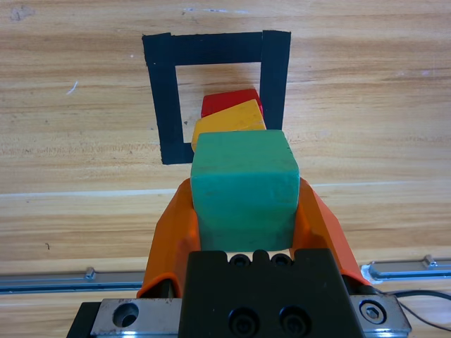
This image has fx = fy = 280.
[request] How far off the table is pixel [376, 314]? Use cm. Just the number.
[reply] 17.0
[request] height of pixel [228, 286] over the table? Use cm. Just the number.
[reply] 16.7
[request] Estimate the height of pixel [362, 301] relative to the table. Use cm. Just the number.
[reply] 16.8
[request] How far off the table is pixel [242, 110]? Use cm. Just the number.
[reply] 5.4
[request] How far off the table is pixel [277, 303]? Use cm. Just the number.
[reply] 17.3
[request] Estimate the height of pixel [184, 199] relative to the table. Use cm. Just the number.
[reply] 11.9
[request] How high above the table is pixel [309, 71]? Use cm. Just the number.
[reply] 0.0
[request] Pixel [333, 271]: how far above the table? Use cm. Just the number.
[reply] 16.4
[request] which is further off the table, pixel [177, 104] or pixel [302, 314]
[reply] pixel [302, 314]
